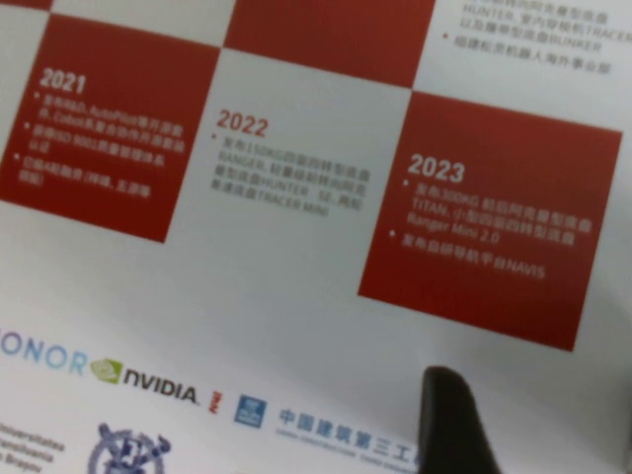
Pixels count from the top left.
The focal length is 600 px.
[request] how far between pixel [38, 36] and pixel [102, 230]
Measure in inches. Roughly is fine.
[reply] 2 inches.
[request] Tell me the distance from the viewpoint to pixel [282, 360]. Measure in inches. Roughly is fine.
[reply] 5 inches.
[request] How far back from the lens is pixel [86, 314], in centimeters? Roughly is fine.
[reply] 13 centimeters.
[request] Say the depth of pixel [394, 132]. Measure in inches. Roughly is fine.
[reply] 5 inches.
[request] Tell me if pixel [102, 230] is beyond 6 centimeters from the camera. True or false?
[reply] True.
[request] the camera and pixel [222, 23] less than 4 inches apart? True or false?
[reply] False.
